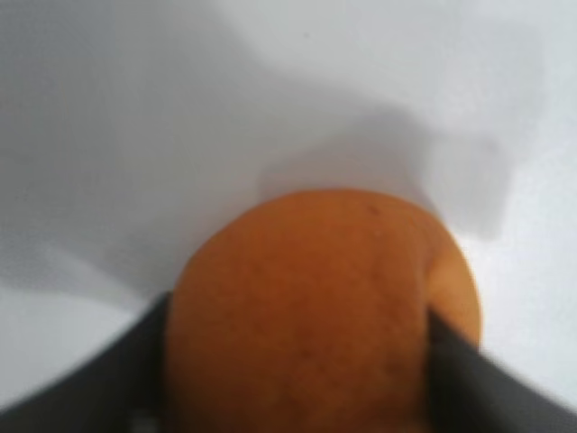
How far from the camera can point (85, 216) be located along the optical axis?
15.0 cm

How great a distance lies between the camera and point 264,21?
0.426ft

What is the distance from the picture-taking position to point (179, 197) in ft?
0.484

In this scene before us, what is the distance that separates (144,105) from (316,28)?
0.055 m

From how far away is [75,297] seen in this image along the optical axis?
6.35 inches

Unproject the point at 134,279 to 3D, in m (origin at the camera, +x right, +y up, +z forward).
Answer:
(-0.053, -0.025, 0.158)

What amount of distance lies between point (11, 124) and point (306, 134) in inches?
3.49

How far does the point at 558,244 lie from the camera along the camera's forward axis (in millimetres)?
155

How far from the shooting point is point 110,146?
0.467 feet

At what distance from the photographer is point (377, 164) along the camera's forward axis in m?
0.144

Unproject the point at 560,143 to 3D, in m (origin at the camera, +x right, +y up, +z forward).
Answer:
(0.082, 0.019, 0.143)

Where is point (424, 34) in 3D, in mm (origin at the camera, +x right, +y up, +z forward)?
(37, 49, 132)

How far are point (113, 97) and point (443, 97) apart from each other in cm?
9.8

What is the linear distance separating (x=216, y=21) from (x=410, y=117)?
0.063m

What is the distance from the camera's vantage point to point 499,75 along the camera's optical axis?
5.34 inches

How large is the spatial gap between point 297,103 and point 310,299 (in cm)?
6.2

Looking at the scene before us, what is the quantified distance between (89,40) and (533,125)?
0.132 meters

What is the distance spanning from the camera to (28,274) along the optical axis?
15.8cm
